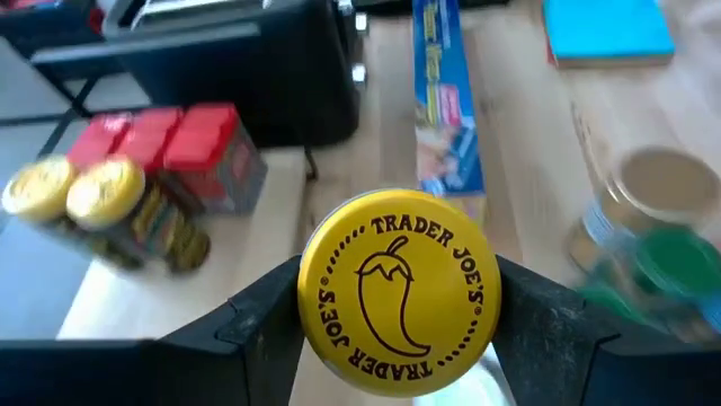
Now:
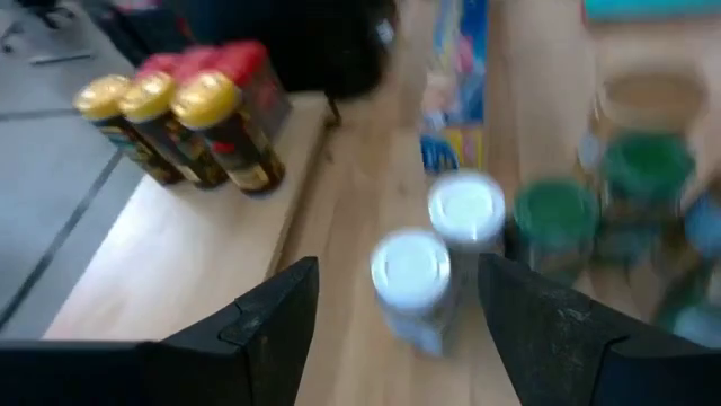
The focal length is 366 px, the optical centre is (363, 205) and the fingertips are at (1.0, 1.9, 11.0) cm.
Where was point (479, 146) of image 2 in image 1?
[482, 213]
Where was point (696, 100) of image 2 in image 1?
[712, 188]
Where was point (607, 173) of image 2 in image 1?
[629, 262]
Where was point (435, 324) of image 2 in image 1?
out of view
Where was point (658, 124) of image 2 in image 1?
[680, 216]
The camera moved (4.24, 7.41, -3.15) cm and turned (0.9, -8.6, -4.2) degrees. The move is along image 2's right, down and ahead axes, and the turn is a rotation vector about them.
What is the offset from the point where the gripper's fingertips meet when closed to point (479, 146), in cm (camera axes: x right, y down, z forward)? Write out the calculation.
In image 1: (482, 213)
Lens distortion: small
Without the rotation = (482, 213) rotated by (-0.9, 8.6, 4.2) degrees = (545, 231)
Disparity in y = 231 − 146 = 85 px
Pixels from centre = 231 − 205 = 26 px
Depth = (focal length × move down − pixels from centre × move ahead) ÷ disparity = (366 × 7.41 − 26 × (-3.15)) ÷ 85 = (2712.06 − (-81.9)) ÷ 85 = 2793.96 ÷ 85 = 32.9 cm
Right of the camera ≈ 10.5 cm
Down from the camera ≈ -5.4 cm
From the fingertips = (right, down, depth) − fingertips = (10.5, -5.4, 32.9) − (1.0, 1.9, 11.0) = (9.5, -7.3, 21.9) cm
Would the fingertips close on that exact spot? no
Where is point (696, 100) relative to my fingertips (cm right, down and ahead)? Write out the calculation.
In image 1: (712, 188)
Lens distortion: small
Without the rotation = (712, 188) rotated by (-0.9, 8.6, 4.2) degrees = (836, 224)
Disparity in x = 836 − 696 = 140 px
Pixels from centre = 836 − 363 = 473 px
Depth = (focal length × move right − pixels from centre × move ahead) ÷ disparity = (366 × 4.24 − 473 × (-3.15)) ÷ 140 = (1551.84 − (-1489.95)) ÷ 140 = 3041.79 ÷ 140 = 21.7 cm
Right of the camera ≈ 20.1 cm
Down from the camera ≈ -6.3 cm
From the fingertips = (right, down, depth) − fingertips = (20.1, -6.3, 21.7) − (1.0, 1.9, 11.0) = (19.1, -8.2, 10.7) cm
Would the fingertips close on that exact spot? no
